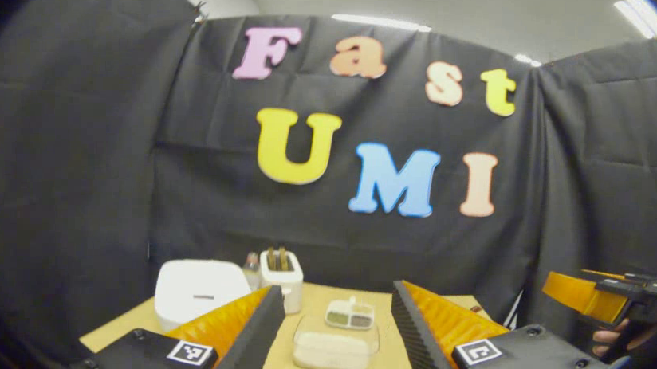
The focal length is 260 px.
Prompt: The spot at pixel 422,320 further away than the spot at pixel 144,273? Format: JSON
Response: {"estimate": false}

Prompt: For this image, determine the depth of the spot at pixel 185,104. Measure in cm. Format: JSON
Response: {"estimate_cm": 102.5}

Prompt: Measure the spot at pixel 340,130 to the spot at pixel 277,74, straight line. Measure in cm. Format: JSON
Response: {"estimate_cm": 40.8}

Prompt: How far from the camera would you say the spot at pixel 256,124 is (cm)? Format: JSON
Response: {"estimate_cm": 100.9}

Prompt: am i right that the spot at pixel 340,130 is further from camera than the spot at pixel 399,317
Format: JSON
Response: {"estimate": true}

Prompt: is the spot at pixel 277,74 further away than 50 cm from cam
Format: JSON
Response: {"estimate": true}

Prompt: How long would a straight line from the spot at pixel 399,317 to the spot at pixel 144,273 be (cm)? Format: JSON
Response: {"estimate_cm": 133.2}

